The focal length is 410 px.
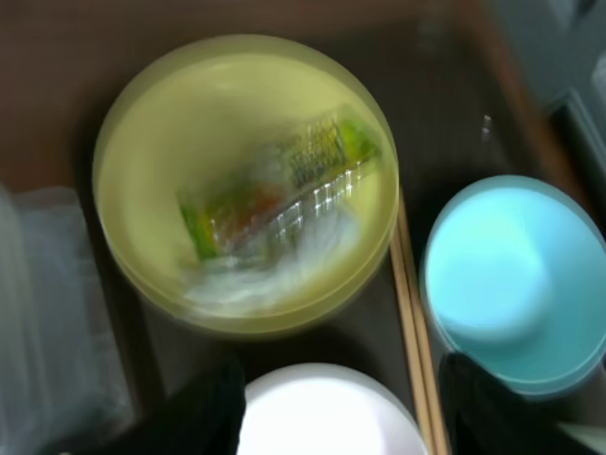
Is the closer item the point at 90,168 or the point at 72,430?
the point at 72,430

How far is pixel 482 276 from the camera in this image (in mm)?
269

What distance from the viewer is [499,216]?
0.854 feet

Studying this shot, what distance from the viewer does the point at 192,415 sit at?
6.8 cm

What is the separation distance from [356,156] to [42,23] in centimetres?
23.7

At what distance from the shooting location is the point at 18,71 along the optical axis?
289 mm

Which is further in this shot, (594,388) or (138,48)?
(138,48)

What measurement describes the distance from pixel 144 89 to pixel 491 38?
266 millimetres

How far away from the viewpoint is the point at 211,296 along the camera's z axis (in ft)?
0.779

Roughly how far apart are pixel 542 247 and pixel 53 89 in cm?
34.4

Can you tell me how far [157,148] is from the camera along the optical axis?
270mm

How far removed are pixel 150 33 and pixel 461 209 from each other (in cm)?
24.8

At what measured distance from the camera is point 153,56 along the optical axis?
0.298m

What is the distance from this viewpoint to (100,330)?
0.251 meters

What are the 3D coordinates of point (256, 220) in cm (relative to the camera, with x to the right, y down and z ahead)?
(-2.7, -0.4, 25.1)

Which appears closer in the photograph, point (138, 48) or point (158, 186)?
point (158, 186)

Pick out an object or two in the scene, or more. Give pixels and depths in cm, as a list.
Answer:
- glossy light blue bowl (519, 278): 26.9 cm
- round yellow plate (134, 139): 26.4 cm
- crinkly green-and-yellow wrapper (273, 190): 25.7 cm

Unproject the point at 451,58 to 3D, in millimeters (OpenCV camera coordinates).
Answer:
(116, -132, 312)
